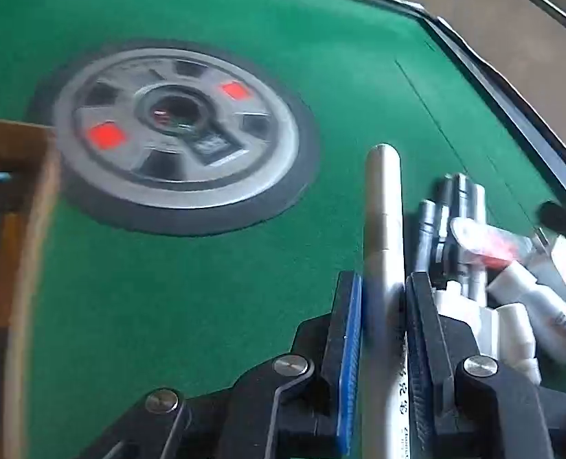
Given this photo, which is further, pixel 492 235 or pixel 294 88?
pixel 294 88

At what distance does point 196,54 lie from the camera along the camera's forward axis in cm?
36.9

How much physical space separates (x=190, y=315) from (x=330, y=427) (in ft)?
0.487

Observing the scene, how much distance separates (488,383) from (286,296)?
0.555ft

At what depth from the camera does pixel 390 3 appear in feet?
2.149

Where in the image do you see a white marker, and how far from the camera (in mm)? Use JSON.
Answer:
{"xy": [384, 318], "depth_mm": 112}

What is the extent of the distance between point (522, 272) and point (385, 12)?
56.7 centimetres

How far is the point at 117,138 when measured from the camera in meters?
0.273

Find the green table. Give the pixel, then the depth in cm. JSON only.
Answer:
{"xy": [222, 29], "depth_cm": 41.8}

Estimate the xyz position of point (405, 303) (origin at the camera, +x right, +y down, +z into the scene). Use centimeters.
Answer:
(3.3, 2.1, 11.2)

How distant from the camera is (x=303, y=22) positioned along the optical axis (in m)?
0.496

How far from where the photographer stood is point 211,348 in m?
0.202

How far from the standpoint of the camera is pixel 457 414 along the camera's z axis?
0.069 meters

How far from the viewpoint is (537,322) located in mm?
228

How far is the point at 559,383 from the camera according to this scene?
230mm

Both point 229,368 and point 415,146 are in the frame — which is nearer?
point 229,368

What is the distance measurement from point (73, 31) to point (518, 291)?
435 mm

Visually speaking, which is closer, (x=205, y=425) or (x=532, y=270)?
(x=205, y=425)

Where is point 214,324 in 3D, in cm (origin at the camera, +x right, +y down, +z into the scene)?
(-3.6, 4.8, 21.1)
